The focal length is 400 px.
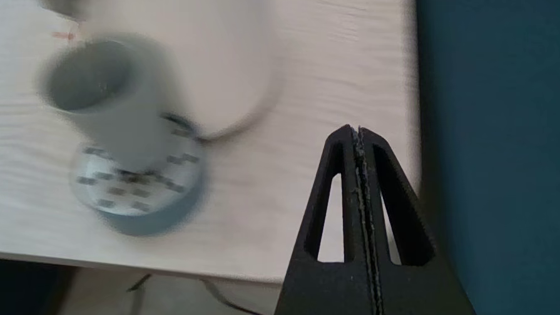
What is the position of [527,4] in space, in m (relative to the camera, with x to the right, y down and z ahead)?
(0.644, -0.399, 0.998)

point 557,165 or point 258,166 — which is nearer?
point 258,166

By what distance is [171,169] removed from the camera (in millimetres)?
400

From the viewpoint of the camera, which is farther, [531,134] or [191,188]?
[531,134]

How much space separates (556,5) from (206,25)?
41.12 inches

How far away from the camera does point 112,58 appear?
1.153ft

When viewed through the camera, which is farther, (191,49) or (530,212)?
(530,212)

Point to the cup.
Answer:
(102, 95)

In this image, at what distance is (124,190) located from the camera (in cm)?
39.1

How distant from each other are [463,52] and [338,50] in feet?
1.789

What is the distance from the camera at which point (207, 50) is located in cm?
37.3

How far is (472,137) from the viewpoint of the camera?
79.2 centimetres

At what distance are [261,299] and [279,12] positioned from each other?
74.1 centimetres

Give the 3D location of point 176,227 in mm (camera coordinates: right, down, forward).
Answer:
(-101, 68, 409)

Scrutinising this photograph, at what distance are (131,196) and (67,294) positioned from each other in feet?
2.895

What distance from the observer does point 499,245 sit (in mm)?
667

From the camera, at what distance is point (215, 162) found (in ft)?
1.486

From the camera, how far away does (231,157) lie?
45.5cm
